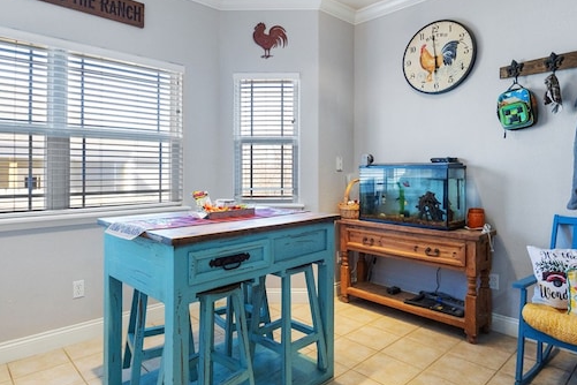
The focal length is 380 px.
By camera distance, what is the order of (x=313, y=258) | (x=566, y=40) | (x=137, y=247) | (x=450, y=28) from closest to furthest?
(x=137, y=247), (x=313, y=258), (x=566, y=40), (x=450, y=28)

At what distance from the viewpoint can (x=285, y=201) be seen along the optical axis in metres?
3.41

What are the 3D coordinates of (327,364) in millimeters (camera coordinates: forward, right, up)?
(2159, 211, -940)

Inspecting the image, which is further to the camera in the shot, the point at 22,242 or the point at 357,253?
the point at 357,253

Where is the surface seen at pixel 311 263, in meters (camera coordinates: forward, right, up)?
(2.04, 0.12, -0.37)

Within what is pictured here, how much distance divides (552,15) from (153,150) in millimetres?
2948

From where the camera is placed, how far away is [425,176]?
2895 mm

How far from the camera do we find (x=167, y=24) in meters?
2.92

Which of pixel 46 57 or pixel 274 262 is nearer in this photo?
pixel 274 262

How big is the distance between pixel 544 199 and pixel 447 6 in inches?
64.9

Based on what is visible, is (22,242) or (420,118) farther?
(420,118)

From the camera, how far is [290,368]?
1994 mm

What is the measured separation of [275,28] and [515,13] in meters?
1.81

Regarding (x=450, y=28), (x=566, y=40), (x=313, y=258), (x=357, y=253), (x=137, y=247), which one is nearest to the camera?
(x=137, y=247)

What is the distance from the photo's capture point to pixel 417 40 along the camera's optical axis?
126 inches

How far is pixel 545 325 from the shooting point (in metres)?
1.98

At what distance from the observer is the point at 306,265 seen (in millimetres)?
2039

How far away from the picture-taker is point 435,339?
2729 millimetres

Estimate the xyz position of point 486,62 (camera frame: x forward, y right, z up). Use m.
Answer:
(2.86, 1.47, 0.97)

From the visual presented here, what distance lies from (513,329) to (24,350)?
322 cm

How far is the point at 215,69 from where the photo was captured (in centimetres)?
327

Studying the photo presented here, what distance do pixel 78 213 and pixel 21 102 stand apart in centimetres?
78

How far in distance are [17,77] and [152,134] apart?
921 mm
